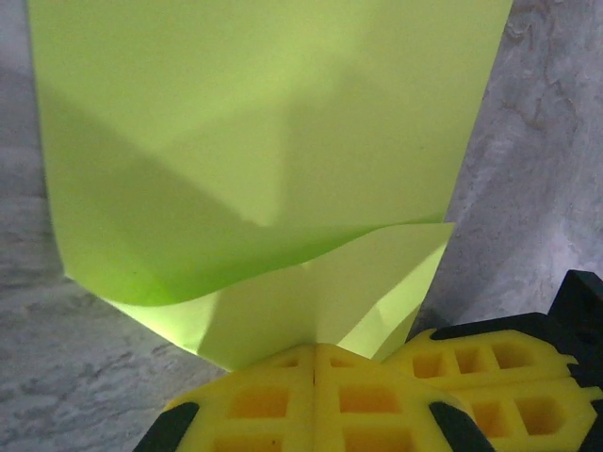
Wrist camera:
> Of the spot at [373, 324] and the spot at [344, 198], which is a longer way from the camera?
The spot at [373, 324]
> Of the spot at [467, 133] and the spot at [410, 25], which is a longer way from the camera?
The spot at [467, 133]
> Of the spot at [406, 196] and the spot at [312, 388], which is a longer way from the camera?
The spot at [406, 196]
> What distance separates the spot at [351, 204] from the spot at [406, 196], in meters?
~0.021 metres
